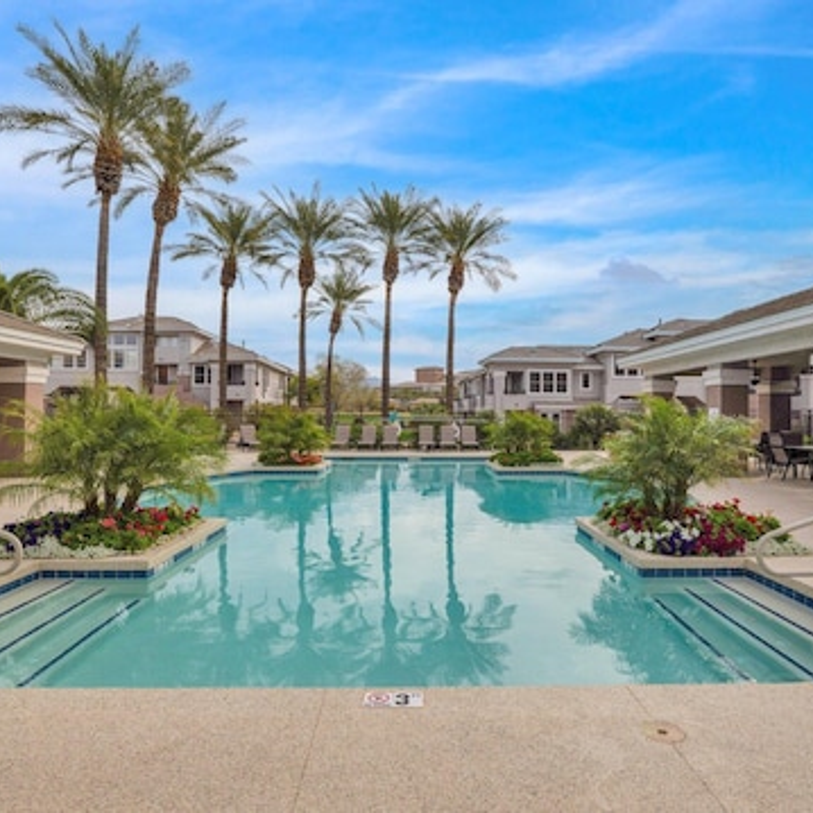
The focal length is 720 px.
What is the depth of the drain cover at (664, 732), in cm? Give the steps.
Opposite edges: (642, 728), (685, 735)
True size ≈ 23.0 cm
Size in pixels = sqrt((685 - 642)^2 + (735 - 728)^2) = 44 px
Depth = focal length * true size / size in pixels = 720 * 23.0 / 44 = 376.4 cm
